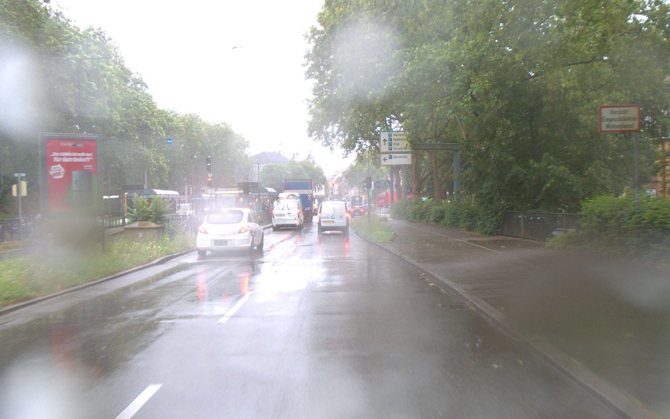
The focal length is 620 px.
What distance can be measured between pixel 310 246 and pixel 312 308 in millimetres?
48319

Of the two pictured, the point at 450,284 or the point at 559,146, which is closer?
the point at 450,284

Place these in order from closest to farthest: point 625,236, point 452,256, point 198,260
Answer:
point 625,236, point 452,256, point 198,260

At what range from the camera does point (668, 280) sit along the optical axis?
10.6 m

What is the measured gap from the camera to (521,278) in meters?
11.9

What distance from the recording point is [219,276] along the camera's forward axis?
728 inches

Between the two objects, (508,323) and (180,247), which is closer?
(508,323)

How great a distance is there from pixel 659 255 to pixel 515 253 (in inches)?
174

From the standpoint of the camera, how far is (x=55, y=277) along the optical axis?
11.7 meters

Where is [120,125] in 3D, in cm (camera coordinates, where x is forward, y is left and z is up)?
(6277, 2155, 810)

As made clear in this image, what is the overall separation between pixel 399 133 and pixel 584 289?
26.3 metres

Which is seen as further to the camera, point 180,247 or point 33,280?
point 180,247

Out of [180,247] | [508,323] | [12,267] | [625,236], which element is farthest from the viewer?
[180,247]

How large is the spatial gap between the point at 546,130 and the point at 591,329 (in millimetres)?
21411

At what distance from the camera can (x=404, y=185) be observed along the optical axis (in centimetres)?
5841

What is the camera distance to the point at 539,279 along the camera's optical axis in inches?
467

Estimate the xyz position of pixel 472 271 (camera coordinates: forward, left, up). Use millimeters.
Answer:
(13519, -3026, -1295)

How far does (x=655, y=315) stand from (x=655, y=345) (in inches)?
61.6

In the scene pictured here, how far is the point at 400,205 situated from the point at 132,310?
50820 mm

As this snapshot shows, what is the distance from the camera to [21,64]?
40.9 m

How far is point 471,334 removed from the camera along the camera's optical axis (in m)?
7.49

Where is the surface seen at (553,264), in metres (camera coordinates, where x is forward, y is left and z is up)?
(14.20, -5.06, -1.21)

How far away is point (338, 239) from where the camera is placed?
112 feet
